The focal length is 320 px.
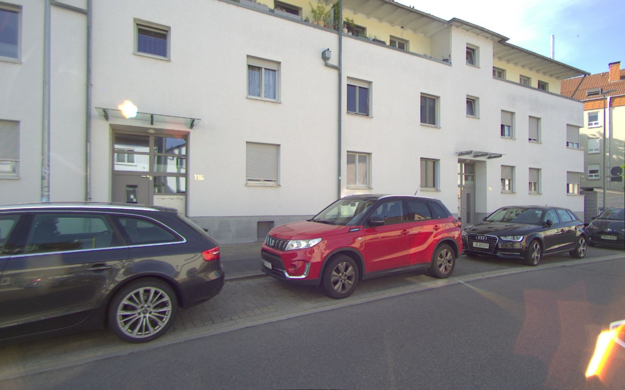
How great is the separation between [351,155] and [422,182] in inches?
156

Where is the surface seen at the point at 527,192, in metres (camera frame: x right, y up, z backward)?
(11.63, 0.25, -17.55)

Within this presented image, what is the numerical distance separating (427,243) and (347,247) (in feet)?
5.90

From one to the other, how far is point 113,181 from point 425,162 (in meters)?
11.9

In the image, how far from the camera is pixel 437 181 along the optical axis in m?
14.5

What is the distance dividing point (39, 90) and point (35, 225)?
22.4 feet

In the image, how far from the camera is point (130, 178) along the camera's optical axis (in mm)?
9450

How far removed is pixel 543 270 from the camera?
685 cm

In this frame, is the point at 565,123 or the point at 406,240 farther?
the point at 565,123

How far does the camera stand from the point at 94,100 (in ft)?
28.0

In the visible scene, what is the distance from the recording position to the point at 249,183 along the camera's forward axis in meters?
10.5

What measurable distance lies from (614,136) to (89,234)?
153 ft

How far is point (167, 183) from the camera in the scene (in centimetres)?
1136

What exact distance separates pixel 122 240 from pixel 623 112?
47.3 m

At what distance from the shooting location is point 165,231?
3.84 metres

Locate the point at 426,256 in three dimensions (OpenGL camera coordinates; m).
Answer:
(2.12, -1.09, -6.07)

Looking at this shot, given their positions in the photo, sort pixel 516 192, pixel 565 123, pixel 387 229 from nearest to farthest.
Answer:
pixel 387 229, pixel 516 192, pixel 565 123

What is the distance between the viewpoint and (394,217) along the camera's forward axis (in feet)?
19.2

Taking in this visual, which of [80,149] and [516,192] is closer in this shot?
[80,149]

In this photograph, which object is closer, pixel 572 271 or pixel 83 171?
pixel 572 271

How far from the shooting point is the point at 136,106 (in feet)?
29.6

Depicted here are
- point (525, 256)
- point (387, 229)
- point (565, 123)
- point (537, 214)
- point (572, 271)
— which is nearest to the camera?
point (387, 229)

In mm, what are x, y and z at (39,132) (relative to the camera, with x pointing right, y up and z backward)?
(-5997, 1359, -6981)
